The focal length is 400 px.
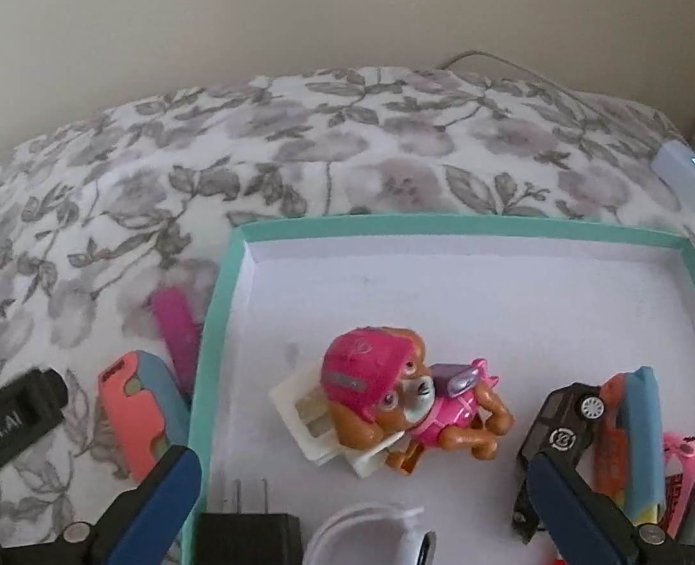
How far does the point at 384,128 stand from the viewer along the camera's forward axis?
0.308m

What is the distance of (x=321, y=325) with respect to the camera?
0.672ft

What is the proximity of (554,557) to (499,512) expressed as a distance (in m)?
0.037

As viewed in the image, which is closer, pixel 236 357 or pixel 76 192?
pixel 236 357

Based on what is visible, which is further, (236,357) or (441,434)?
(236,357)

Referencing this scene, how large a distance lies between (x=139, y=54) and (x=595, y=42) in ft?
1.777

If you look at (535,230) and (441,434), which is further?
(535,230)

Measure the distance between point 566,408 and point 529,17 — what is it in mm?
414

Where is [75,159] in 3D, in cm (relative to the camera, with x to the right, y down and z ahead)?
(-30.5, -14.9, 35.6)

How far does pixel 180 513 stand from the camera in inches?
3.20

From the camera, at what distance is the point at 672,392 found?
0.539 feet

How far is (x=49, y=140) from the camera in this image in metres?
0.408

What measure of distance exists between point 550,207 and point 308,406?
8.35 inches

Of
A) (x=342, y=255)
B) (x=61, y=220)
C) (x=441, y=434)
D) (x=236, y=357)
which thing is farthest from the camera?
(x=61, y=220)

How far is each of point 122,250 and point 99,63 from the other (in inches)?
13.31

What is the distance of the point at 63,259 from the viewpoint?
10.35 inches

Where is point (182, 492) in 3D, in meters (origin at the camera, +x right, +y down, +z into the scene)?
(-0.043, 0.052, 0.085)

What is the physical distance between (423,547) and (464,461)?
0.055 metres

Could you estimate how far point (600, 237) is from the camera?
20.6 cm

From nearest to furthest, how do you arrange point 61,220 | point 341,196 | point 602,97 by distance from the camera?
point 341,196 < point 61,220 < point 602,97

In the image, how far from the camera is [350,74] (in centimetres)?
37.4

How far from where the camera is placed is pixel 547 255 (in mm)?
219

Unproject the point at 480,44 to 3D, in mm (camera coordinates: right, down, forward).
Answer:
(144, -274, 371)
